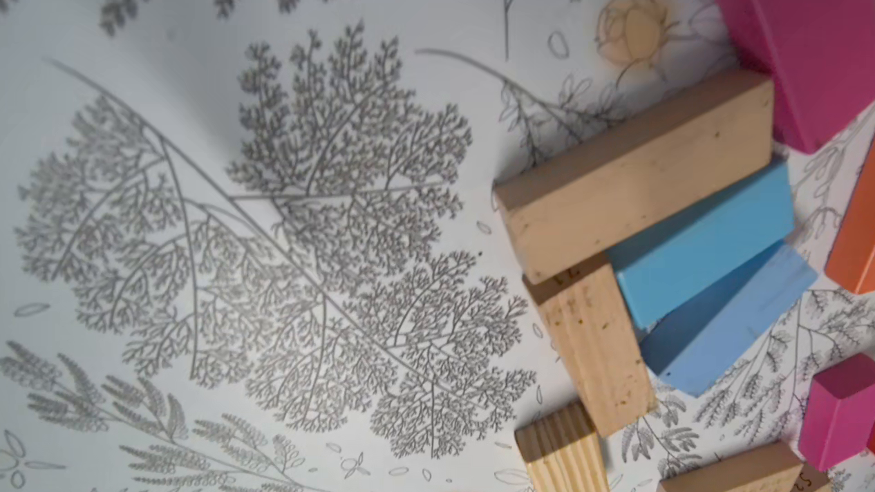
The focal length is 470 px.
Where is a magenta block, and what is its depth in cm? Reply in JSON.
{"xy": [848, 390], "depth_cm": 21.5}
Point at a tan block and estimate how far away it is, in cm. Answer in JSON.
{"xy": [581, 304], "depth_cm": 13.9}
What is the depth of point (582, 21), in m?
0.113
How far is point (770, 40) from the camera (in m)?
0.113
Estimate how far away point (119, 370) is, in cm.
12.6
